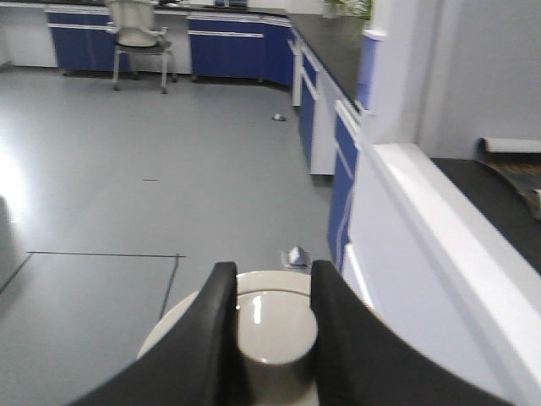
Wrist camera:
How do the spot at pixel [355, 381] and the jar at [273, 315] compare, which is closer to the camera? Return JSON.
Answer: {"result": "spot at pixel [355, 381]"}
